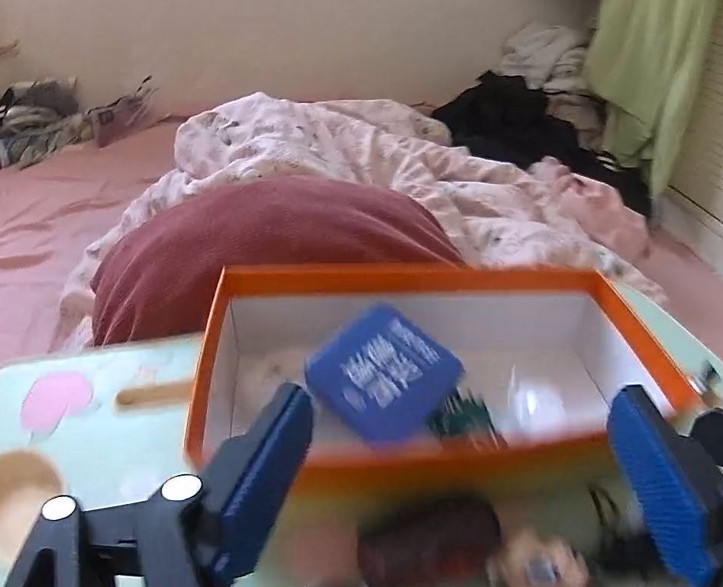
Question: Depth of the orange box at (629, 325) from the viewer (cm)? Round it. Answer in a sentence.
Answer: The camera is 25 centimetres from the orange box at (629, 325).

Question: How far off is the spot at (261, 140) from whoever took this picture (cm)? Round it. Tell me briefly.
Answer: 62 centimetres from the camera.

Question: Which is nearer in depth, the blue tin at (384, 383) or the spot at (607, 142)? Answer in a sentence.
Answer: It looks like the blue tin at (384, 383) is nearer.

